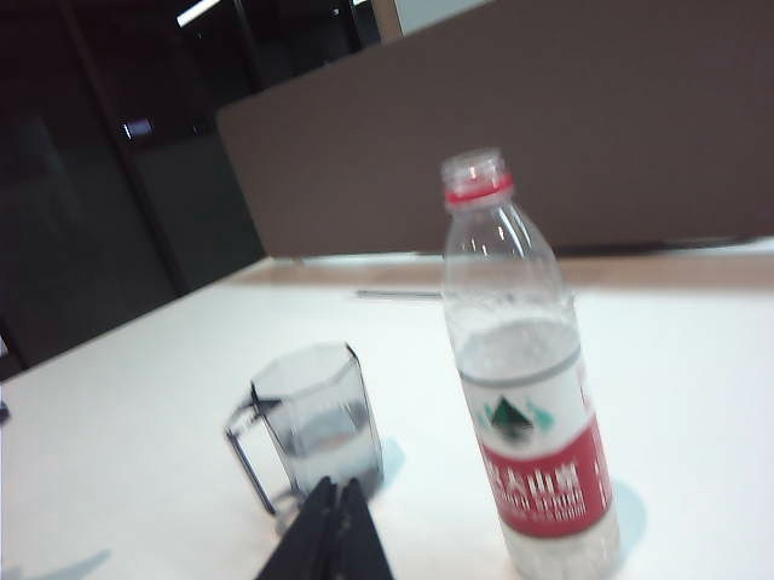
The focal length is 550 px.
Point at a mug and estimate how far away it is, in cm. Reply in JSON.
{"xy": [316, 425], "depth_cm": 37.0}
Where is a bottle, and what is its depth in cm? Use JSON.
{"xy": [527, 375], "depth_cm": 24.9}
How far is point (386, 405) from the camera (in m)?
0.528
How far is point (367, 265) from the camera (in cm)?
104.7
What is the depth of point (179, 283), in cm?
294.7
